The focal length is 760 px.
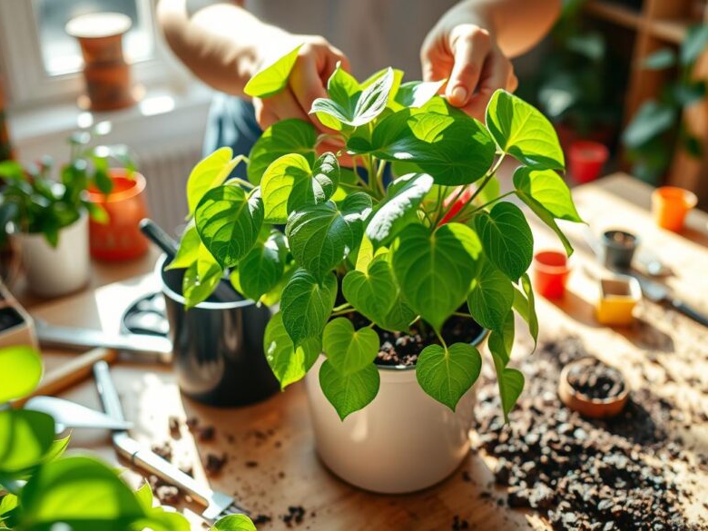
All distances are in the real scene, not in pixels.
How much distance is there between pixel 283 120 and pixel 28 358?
0.46 m

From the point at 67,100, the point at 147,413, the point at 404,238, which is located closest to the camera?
the point at 404,238

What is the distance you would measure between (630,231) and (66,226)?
0.99 metres

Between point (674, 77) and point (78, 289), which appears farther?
point (674, 77)

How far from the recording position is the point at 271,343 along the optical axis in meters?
0.75

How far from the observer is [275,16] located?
157 centimetres

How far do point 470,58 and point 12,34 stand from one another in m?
1.59

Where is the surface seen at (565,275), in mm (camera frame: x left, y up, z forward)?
(-334, -16, 1188)

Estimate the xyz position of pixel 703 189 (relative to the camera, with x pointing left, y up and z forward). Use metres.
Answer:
(-1.13, 0.25, 2.41)

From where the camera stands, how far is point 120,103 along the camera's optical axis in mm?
2098

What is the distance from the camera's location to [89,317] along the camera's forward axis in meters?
1.22

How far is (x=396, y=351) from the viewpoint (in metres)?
0.82

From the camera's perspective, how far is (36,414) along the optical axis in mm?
434

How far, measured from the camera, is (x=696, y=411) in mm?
988

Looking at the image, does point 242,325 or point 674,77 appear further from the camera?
point 674,77

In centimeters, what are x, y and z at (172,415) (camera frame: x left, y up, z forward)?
(24, -20, 100)

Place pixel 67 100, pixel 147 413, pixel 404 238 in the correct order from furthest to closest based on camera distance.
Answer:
1. pixel 67 100
2. pixel 147 413
3. pixel 404 238

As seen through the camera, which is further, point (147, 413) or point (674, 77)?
point (674, 77)

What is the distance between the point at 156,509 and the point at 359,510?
39 centimetres

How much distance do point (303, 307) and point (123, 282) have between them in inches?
28.0

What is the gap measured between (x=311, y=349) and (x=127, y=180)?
2.83 feet

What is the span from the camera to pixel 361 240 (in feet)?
2.09

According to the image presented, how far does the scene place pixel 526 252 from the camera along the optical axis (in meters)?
0.64
